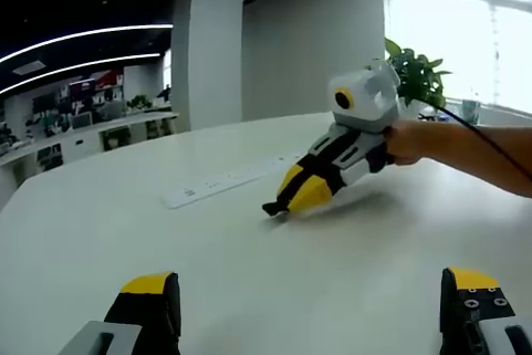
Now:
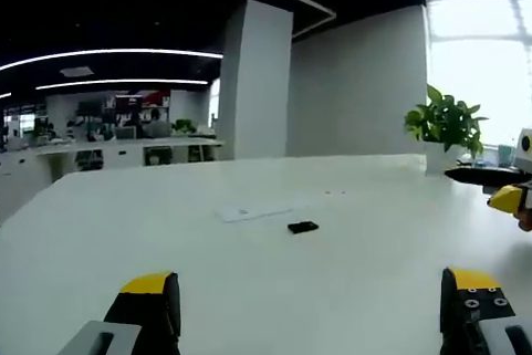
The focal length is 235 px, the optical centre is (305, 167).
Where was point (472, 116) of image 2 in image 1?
[434, 70]
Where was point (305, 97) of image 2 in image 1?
[259, 59]
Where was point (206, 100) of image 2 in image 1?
[159, 71]
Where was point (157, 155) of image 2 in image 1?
[115, 137]
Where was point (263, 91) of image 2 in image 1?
[216, 56]
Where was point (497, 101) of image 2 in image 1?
[459, 57]
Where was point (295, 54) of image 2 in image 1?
[247, 17]
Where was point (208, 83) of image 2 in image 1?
[160, 55]
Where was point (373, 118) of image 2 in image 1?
[330, 75]
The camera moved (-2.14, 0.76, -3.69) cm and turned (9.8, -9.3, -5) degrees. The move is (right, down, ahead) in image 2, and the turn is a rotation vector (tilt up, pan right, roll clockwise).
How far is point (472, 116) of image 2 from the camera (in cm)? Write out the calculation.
Same point in image 1: (434, 70)
Lens distortion: too large to triangulate
Depth ≈ 78.5 cm
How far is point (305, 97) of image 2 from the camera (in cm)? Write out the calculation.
Same point in image 1: (259, 59)
Lens distortion: too large to triangulate
Depth ≈ 364.4 cm
